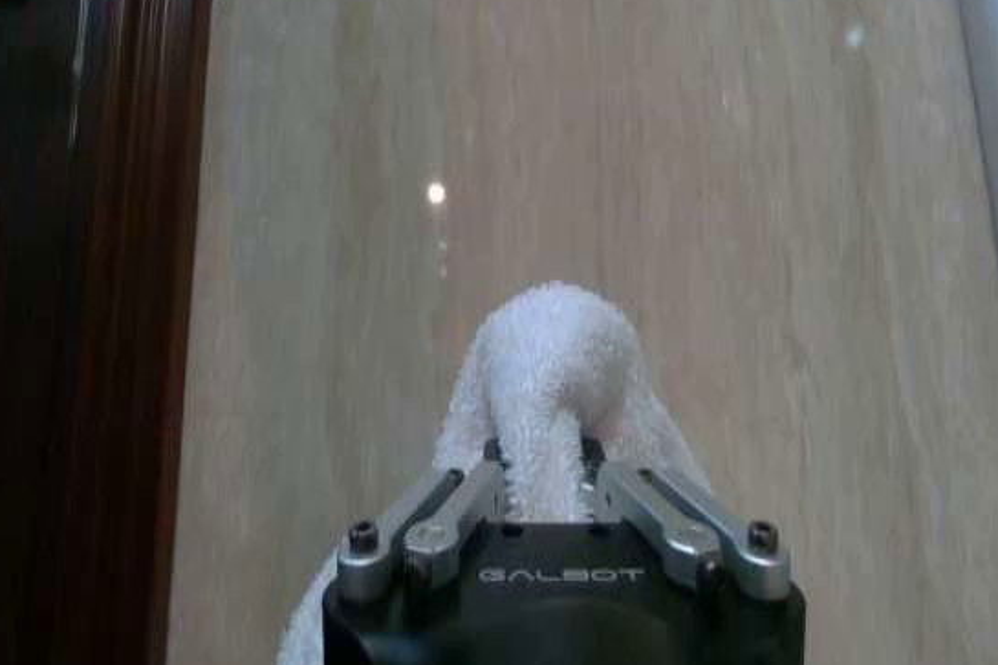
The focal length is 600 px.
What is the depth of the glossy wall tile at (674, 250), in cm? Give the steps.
True size ≈ 54.2 cm
Edges: (198, 250), (993, 250)
Size in the image = 993 − 198 = 795 px
Distance from the camera = focal length × true size / size in the image = 600 × 54.2 / 795 = 40.9 cm
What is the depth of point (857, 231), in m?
0.409
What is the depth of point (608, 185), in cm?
40.7
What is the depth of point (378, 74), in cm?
41.4
